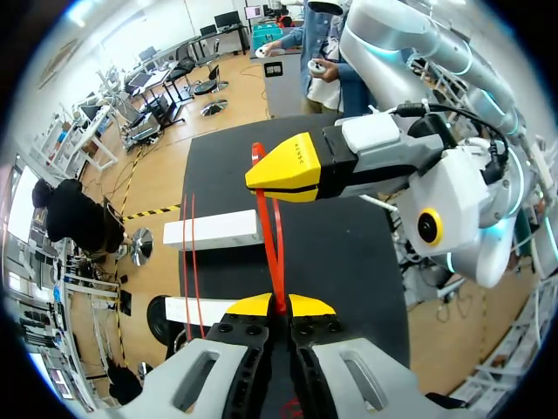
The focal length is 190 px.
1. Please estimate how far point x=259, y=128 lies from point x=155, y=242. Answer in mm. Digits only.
1409
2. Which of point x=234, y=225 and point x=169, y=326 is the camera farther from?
point x=169, y=326
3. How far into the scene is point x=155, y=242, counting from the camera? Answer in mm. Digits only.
1395
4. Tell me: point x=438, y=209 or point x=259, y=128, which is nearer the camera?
point x=438, y=209
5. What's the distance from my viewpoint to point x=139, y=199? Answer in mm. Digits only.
1589
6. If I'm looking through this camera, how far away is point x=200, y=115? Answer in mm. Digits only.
2011
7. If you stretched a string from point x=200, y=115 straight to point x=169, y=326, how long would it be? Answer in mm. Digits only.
2382
